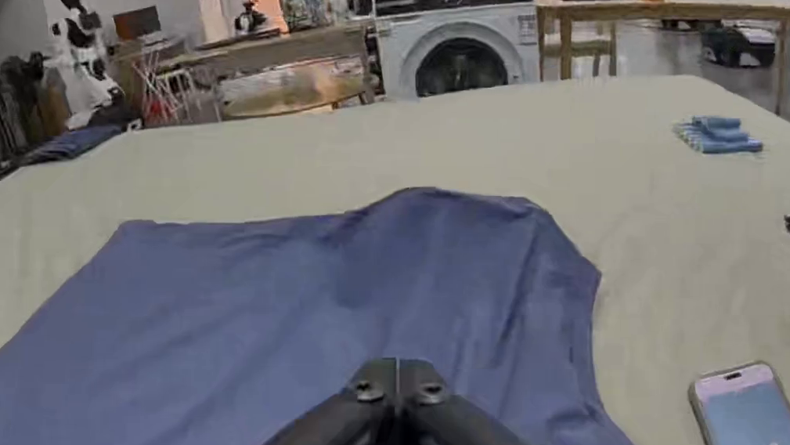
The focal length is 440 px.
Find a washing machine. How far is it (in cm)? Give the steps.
Location: (454, 37)
Opposite edges: (378, 47), (535, 25)
Apparent span = √((535 - 378)² + (47 - 25)²) = 159 px
Real span ≈ 58.5 cm
Depth = focal length · real span / apparent span = 440 · 58.5 / 159 = 161.9 cm
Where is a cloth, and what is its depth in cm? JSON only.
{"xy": [193, 338], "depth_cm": 40.2}
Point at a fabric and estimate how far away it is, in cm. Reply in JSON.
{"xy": [694, 254], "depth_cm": 39.9}
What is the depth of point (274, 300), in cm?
44.8
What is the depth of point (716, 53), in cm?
340.0
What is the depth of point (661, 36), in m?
5.526
